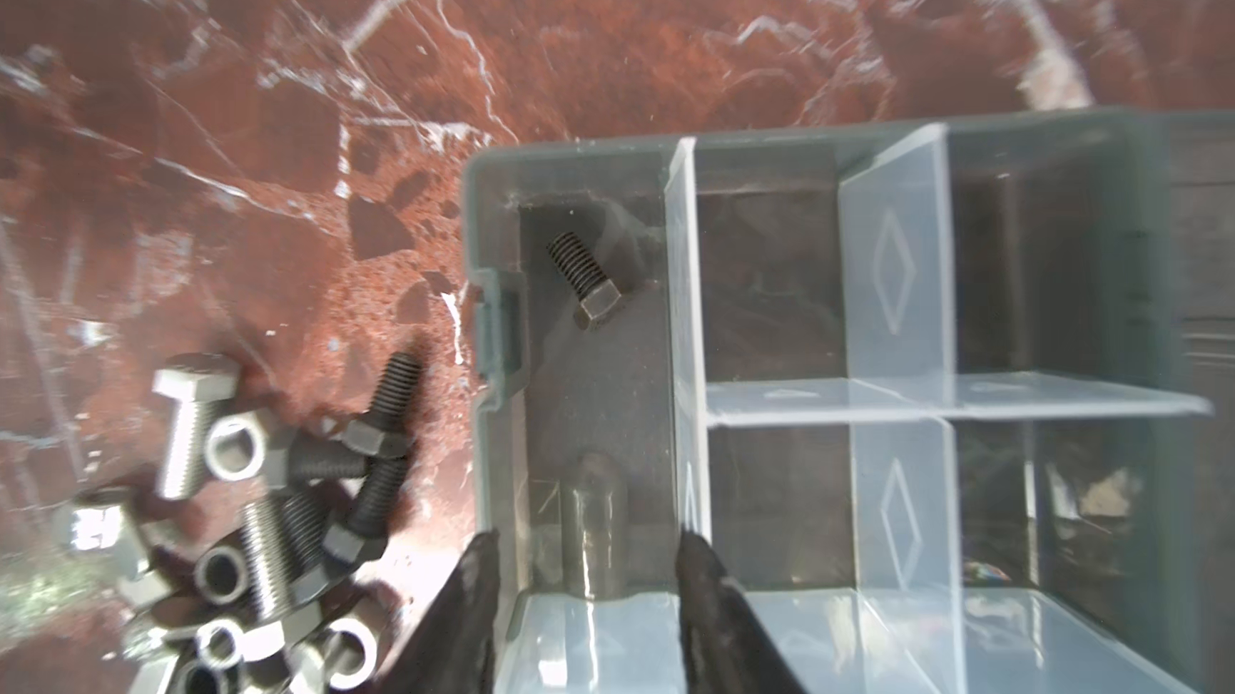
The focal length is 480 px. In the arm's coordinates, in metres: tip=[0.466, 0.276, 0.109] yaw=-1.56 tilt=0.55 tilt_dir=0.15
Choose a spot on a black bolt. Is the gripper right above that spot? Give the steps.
Black bolt: pixel (373, 504)
Going straight down, the gripper lands at: (595, 439)
Gap right in the image: about -0.082 m
Gap up in the image: about -0.021 m
Image right, in the arm's axes = (cos(yaw), sin(yaw)) = (cos(-1.56), sin(-1.56)) = (0.011, -1.000)
Image up, in the arm's axes = (-sin(yaw), cos(yaw)) = (1.000, 0.011)
Move = gap right * image right + gap up * image up = -0.082 * (0.011, -1.000) + (-0.021) * (1.000, 0.011) = (-0.022, 0.082) m
New position = tip + move = (0.466, 0.276) + (-0.022, 0.082) = (0.444, 0.358) m
Length of the move = sqrt((-0.022)^2 + 0.082^2) = 0.085 m
Lined up (within 0.02 m)? 0.085 >= 0.02, so no
